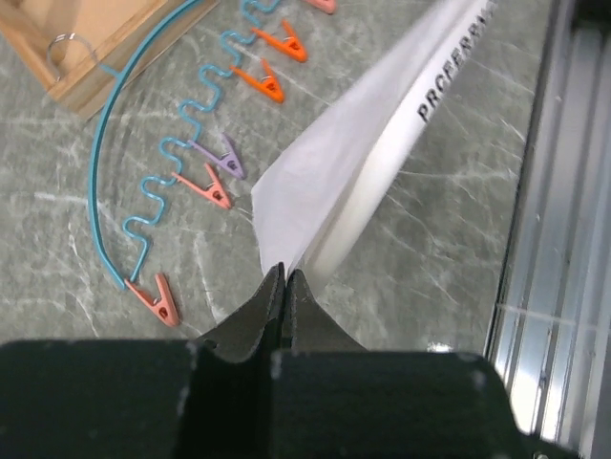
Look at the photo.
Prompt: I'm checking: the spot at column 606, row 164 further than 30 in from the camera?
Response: Nope

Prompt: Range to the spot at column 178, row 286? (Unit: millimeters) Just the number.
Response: 405

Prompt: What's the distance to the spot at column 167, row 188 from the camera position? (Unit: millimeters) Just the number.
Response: 430

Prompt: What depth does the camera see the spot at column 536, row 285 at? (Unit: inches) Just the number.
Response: 13.8

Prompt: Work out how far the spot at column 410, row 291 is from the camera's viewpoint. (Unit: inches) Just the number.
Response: 14.5

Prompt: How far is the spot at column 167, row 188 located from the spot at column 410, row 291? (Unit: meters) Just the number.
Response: 0.291

